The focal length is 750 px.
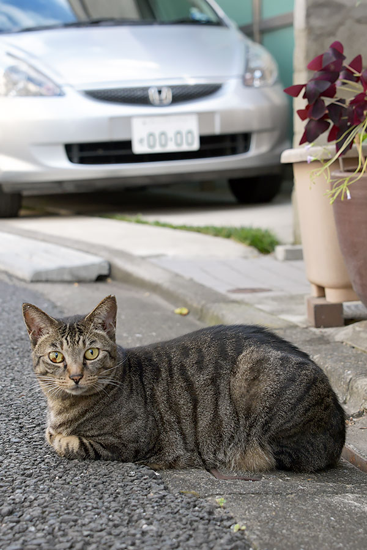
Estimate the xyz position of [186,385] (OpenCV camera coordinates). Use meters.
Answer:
(0.01, 0.39, 2.66)

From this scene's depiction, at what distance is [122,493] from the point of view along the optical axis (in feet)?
7.16

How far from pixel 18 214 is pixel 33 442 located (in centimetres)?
514

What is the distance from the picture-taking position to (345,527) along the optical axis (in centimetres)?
199

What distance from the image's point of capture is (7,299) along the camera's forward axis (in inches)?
182

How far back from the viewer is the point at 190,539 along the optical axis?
1.89 meters

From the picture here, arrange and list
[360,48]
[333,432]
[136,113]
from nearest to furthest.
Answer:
[333,432] < [360,48] < [136,113]

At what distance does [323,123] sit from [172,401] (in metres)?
1.38

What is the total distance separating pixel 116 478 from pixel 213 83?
516 centimetres

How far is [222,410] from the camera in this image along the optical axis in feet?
8.55

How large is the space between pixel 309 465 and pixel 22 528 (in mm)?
1006

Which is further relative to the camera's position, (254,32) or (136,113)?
(254,32)

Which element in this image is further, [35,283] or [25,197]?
[25,197]

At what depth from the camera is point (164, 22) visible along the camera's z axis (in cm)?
741

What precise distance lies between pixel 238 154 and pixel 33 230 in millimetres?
2048

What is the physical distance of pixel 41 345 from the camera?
2.61m

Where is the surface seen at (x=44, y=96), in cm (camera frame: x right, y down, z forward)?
(-123, -158, 661)

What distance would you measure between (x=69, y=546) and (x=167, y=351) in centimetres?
103

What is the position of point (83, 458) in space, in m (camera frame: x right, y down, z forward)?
(-0.33, 0.61, 2.48)

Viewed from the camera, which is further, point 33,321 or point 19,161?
point 19,161

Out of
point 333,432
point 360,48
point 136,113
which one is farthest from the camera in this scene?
point 136,113

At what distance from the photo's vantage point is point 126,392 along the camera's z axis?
104 inches

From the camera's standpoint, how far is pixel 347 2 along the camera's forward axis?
486cm
